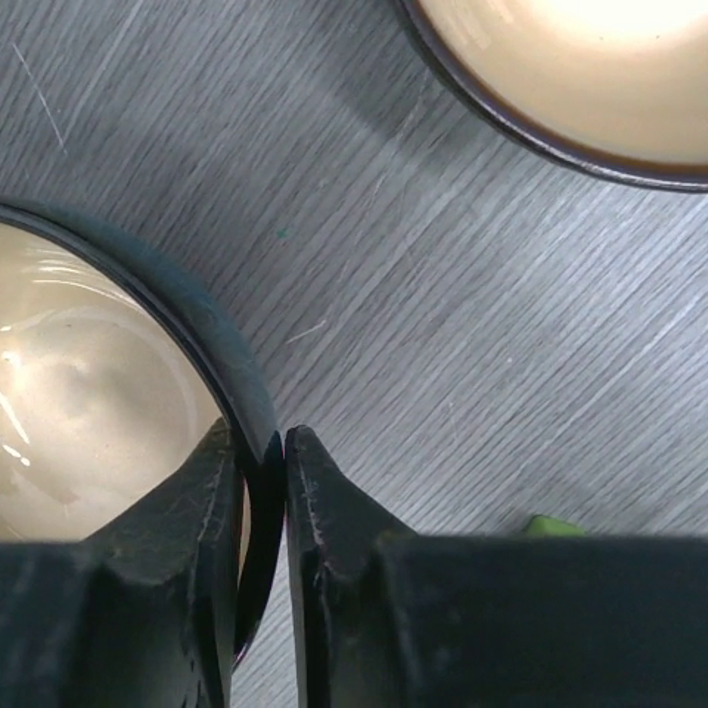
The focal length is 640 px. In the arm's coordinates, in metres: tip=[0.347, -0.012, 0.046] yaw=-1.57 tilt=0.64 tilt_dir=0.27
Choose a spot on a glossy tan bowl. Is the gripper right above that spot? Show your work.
Glossy tan bowl: pixel (677, 95)
Spot straight below the gripper: (289, 394)
Gap right in the picture ≈ 0.081 m
Gap up in the picture ≈ 0.074 m
Picture right, in the arm's axes = (cos(yaw), sin(yaw)) = (cos(-1.57), sin(-1.57)) = (0.001, -1.000)
Picture up, in the arm's axes = (-sin(yaw), cos(yaw)) = (1.000, 0.001)
Move = gap right * picture right + gap up * picture up = 0.081 * (0.001, -1.000) + 0.074 * (1.000, 0.001) = (0.074, -0.081) m
New position = tip + move = (0.347, -0.012) + (0.074, -0.081) = (0.421, -0.093) m
Length of the move = sqrt(0.074^2 + (-0.081)^2) = 0.110 m
Lined up (within 0.02 m)? 0.110 >= 0.02, so no
